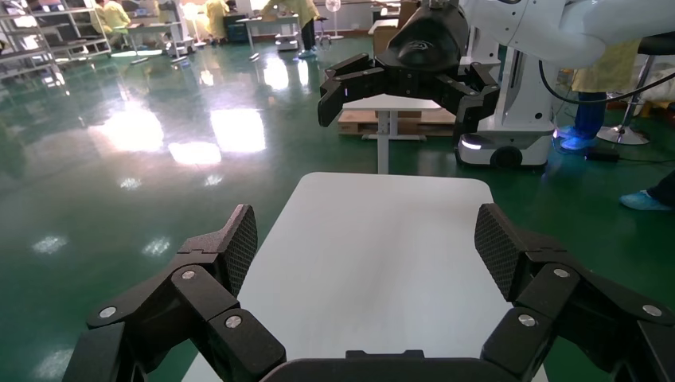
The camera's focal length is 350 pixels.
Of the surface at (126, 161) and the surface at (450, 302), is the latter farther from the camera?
No

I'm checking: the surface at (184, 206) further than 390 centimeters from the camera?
No

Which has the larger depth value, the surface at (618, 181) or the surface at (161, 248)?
The surface at (618, 181), by depth.

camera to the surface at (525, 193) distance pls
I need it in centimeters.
The camera is 213 centimeters from the surface at (525, 193).

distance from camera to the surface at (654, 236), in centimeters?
I'd estimate 181 centimeters.

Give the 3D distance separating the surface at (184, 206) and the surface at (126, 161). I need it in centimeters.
Approximately 92 centimeters.

